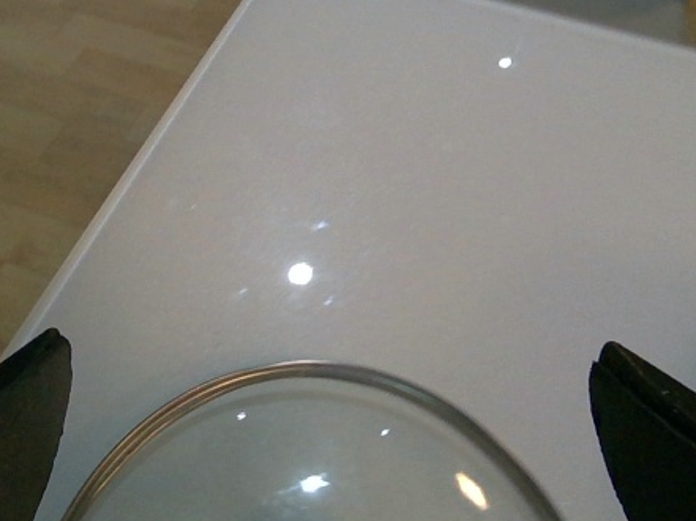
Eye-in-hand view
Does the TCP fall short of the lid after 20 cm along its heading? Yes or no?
No.

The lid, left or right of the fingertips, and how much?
Left by 1.8 cm.

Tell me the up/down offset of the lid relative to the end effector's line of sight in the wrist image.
Down by 18.3 cm.

